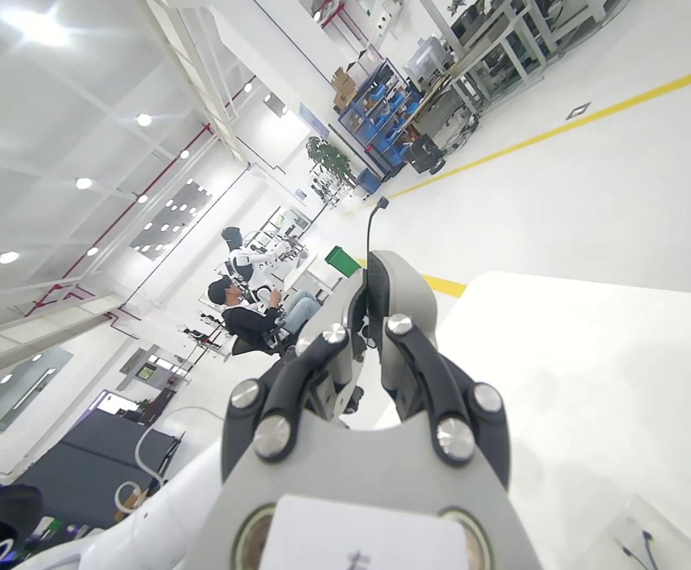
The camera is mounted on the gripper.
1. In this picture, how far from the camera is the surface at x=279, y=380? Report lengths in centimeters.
About 7.2 cm.
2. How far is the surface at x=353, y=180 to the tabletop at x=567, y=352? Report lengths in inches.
About 211.2 in.
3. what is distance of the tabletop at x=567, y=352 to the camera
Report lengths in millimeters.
About 318 mm.
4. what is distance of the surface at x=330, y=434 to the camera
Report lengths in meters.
About 0.060 m.
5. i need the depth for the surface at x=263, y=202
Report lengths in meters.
About 6.392 m.
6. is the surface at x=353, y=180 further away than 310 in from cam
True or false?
False.
